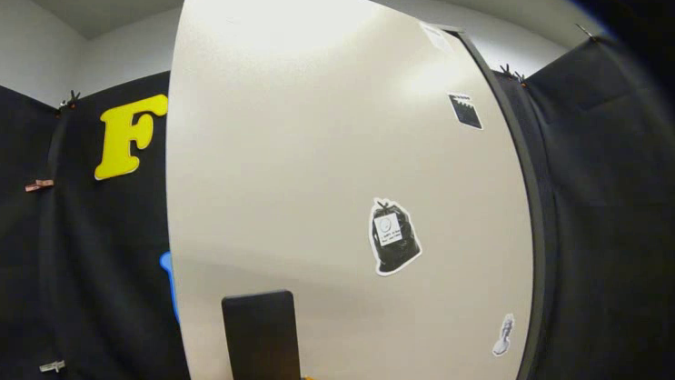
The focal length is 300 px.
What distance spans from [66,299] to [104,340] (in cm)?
17.2

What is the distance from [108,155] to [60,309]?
533 mm

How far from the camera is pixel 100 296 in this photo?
20.93 inches

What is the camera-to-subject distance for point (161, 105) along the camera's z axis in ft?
2.515

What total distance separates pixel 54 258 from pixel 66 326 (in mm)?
226

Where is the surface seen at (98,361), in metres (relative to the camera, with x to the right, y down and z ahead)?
(-0.628, 0.496, 0.469)

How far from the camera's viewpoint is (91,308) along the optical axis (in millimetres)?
522

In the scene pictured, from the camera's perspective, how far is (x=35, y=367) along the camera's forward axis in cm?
31.9

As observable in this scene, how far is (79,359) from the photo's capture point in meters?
0.445

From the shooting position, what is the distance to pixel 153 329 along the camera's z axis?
0.551 meters

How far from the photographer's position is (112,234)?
2.022 feet

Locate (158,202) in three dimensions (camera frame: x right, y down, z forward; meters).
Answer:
(-0.460, 0.017, 0.677)

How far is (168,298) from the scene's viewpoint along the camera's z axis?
596mm

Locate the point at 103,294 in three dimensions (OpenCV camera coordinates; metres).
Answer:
(-0.587, 0.274, 0.535)

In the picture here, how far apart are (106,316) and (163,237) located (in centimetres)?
29.6

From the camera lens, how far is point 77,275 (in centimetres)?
54.1
